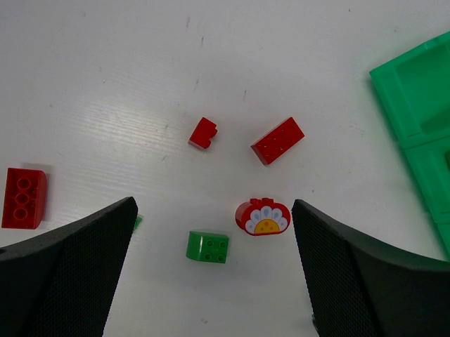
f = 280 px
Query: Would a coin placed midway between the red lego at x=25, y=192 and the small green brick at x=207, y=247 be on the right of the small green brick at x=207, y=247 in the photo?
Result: No.
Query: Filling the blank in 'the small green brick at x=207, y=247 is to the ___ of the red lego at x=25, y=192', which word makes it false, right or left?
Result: Left.
